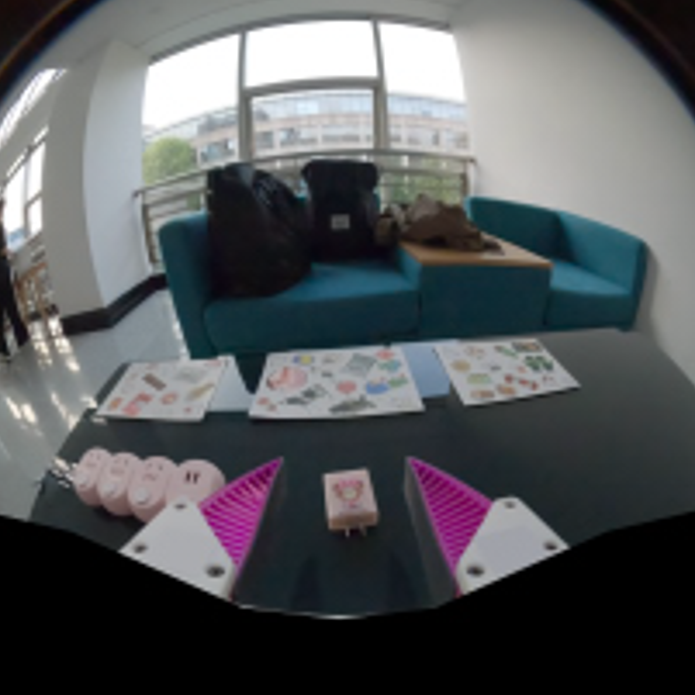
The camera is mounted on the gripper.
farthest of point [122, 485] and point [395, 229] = point [395, 229]
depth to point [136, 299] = 2312 mm
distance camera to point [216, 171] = 607 mm
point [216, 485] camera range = 233 mm
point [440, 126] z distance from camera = 2204 mm
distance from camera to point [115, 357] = 1511 mm
